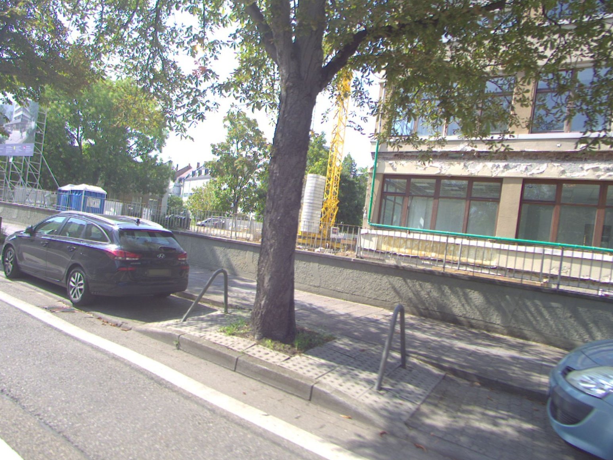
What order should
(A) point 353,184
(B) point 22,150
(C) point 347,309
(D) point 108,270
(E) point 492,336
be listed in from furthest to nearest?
1. (A) point 353,184
2. (B) point 22,150
3. (C) point 347,309
4. (E) point 492,336
5. (D) point 108,270

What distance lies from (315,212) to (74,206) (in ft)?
67.8

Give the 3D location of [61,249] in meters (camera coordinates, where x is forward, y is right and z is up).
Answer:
(6.74, -4.29, -0.33)

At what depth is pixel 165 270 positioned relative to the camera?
21.9 ft

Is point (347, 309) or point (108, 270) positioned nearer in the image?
point (108, 270)

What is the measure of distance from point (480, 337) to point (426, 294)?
137cm

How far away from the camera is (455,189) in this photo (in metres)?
19.1

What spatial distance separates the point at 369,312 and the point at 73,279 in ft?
18.2

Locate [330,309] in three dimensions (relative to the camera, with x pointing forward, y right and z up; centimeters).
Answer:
(804, 50, -159)

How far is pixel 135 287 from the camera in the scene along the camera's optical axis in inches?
242

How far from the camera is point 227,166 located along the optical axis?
47663 mm

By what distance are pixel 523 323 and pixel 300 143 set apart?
17.7ft

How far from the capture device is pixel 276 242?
196 inches

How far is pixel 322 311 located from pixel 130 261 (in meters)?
3.64

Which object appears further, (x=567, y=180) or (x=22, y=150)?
(x=22, y=150)

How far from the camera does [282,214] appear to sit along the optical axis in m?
4.97

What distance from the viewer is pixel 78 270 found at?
6325mm

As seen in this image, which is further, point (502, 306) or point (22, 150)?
point (22, 150)

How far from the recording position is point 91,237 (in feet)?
21.3

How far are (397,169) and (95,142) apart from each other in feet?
94.5

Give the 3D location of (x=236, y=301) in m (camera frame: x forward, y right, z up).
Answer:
(7.62, -1.38, -1.36)

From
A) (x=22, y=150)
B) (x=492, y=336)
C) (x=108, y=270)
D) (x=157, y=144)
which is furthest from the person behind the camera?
(x=157, y=144)

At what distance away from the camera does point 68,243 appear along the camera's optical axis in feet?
21.9
